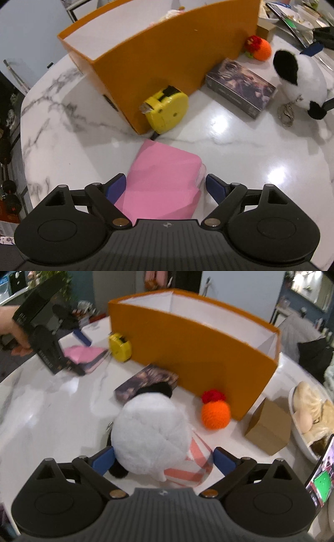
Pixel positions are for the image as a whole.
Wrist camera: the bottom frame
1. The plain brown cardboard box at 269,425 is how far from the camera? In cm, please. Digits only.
17.2
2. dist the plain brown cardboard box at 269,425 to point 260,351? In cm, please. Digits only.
9.5
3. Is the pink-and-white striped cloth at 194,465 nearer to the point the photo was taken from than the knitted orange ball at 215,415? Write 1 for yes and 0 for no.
1
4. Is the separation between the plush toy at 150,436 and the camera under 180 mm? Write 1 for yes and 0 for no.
1
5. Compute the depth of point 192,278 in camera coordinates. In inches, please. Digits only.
89.3
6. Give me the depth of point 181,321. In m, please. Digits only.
0.175
